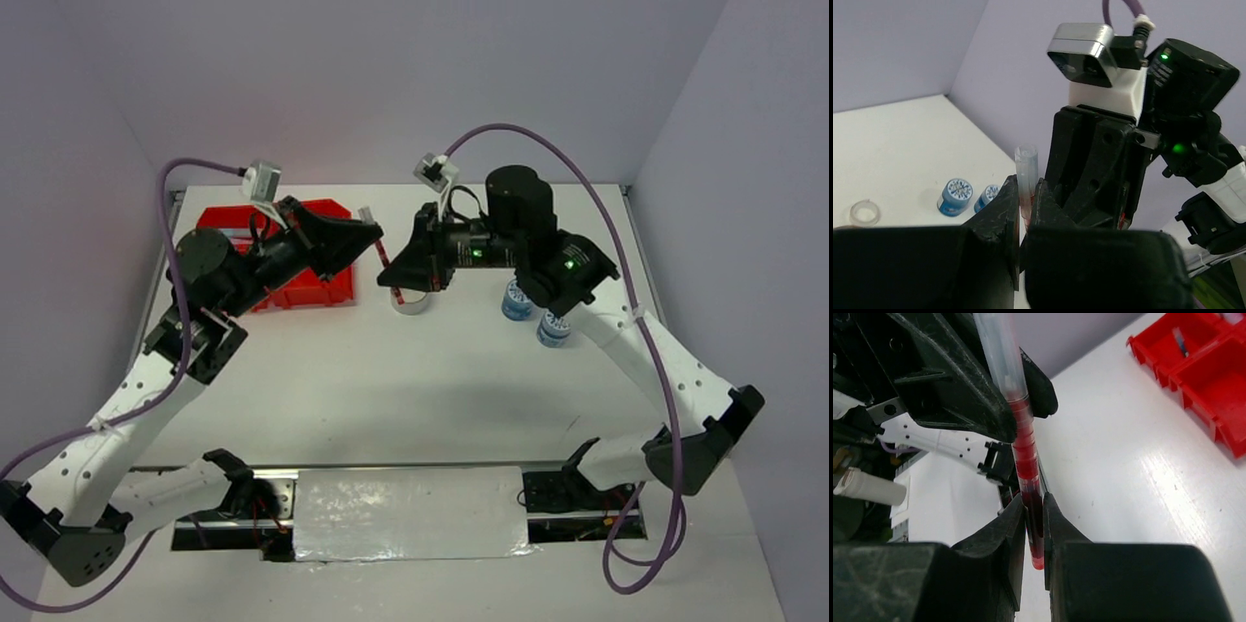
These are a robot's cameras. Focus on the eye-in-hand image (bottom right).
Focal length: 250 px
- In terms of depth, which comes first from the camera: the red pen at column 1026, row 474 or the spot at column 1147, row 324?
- The red pen at column 1026, row 474 is nearer.
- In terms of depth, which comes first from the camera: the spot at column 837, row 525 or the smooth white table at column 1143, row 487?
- The smooth white table at column 1143, row 487 is nearer.
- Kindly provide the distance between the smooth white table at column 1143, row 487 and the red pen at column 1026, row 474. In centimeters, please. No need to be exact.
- Looks like 43 centimeters.
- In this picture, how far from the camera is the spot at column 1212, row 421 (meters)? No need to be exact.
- Roughly 0.40 meters from the viewpoint.
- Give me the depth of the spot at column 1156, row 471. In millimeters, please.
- It's 487 millimeters away.
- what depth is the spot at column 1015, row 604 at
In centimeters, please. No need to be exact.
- Estimated at 7 centimeters.
